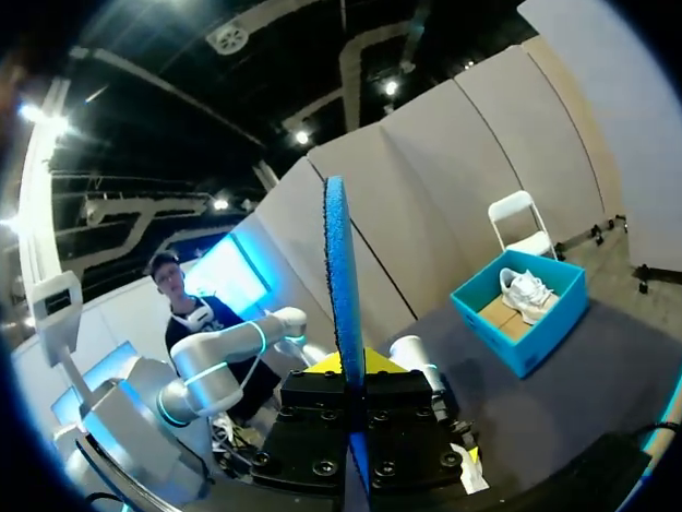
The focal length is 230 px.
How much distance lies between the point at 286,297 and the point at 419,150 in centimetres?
180.1

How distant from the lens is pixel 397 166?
69.39 inches

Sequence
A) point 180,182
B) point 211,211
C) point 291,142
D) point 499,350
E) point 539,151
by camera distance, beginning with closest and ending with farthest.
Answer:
point 499,350, point 539,151, point 180,182, point 291,142, point 211,211

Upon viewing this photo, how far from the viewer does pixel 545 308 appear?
43.3cm

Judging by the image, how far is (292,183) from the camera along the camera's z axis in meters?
1.729

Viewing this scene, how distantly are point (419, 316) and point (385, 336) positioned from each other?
1.263 feet

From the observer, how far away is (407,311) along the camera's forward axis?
5.805ft

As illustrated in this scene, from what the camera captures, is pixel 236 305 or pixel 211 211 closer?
pixel 236 305

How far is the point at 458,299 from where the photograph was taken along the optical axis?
71.9cm

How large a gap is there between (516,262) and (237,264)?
2024mm

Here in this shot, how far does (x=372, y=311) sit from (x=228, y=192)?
5.697m

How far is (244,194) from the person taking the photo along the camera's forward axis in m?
6.016

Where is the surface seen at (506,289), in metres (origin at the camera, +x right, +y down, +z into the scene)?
(0.531, 0.105, 0.594)

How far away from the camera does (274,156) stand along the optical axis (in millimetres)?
5554

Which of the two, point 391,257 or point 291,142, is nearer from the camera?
point 391,257

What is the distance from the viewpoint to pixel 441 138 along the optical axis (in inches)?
63.34

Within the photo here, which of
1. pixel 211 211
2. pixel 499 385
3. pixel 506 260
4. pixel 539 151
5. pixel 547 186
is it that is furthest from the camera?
pixel 211 211

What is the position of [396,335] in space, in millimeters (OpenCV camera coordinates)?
(250, 363, 981)

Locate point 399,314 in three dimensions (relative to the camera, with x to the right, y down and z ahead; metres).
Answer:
(0.482, 0.485, 1.807)

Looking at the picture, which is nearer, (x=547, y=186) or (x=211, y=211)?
(x=547, y=186)

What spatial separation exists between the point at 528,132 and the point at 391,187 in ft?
4.404

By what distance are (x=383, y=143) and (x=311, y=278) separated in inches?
53.04

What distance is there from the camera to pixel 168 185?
13.123 ft
